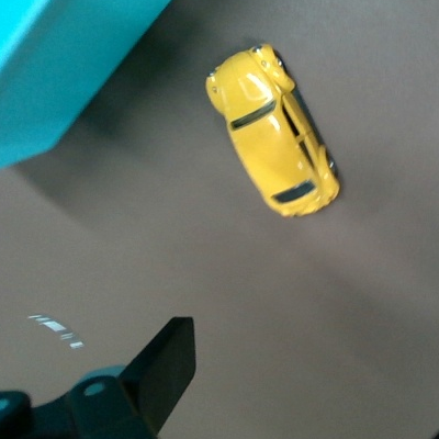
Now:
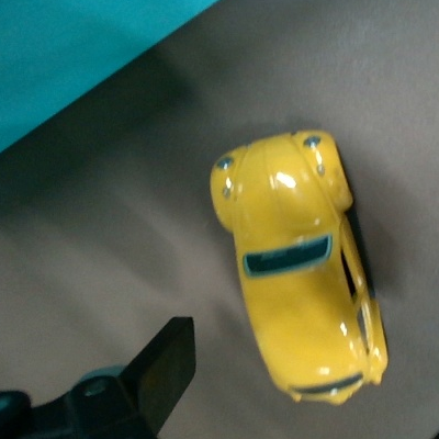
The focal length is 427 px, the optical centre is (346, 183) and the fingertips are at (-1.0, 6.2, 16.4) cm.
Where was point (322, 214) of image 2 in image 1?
[268, 89]
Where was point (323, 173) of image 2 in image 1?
[265, 65]
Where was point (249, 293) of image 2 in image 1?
[235, 139]
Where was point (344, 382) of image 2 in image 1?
[302, 184]
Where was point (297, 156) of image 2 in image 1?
[250, 58]
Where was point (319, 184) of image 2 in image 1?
[264, 71]
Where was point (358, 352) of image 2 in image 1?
[306, 170]
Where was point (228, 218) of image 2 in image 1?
[220, 105]
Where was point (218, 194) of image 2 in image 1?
[211, 92]
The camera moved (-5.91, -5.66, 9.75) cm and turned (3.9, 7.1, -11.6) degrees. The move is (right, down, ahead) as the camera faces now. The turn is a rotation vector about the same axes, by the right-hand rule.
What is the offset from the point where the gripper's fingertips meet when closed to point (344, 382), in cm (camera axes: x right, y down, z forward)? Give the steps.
Match in image 1: (302, 184)
Lens distortion: small
Corrected for the turn = (302, 184) rotated by (-3.9, -7.1, 11.6) degrees = (246, 199)
Disparity in y = 199 - 382 = -183 px
Pixels from centre = 199 - 183 = 16 px
Depth = (focal length * move down - pixels from centre * move ahead) / disparity = (427 * (-5.66) - 16 * 9.75) / (-183) = (-2416.82 - 156) / (-183) = -2572.82 / (-183) = 14.1 cm
Right of the camera = (x - centre x) * depth / focal length = (344 - 346) * 14.1 / 427 = -0.1 cm
Down from the camera = (y - centre y) * depth / focal length = (382 - 183) * 14.1 / 427 = 6.6 cm
Offset = (right, down, depth) - fingertips = (-0.1, 6.6, 14.1) - (-1.0, 6.2, 16.4) = (0.9, 0.4, -2.3) cm
Between the fingers? yes
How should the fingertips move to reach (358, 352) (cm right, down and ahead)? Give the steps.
Match in image 1: (306, 170)
Lens distortion: small
Corrected for the turn = (306, 170) rotated by (-3.9, -7.1, 11.6) degrees = (253, 186)
Disparity in y = 186 - 352 = -166 px
Pixels from centre = 186 - 183 = 3 px
Depth = (focal length * move down - pixels from centre * move ahead) / disparity = (427 * (-5.66) - 3 * 9.75) / (-166) = (-2416.82 - 29.25) / (-166) = -2446.07 / (-166) = 14.7 cm
Right of the camera = (x - centre x) * depth / focal length = (358 - 346) * 14.7 / 427 = 0.4 cm
Down from the camera = (y - centre y) * depth / focal length = (352 - 183) * 14.7 / 427 = 5.8 cm
Offset = (right, down, depth) - fingertips = (0.4, 5.8, 14.7) - (-1.0, 6.2, 16.4) = (1.4, -0.4, -1.7) cm
Between the fingers? yes
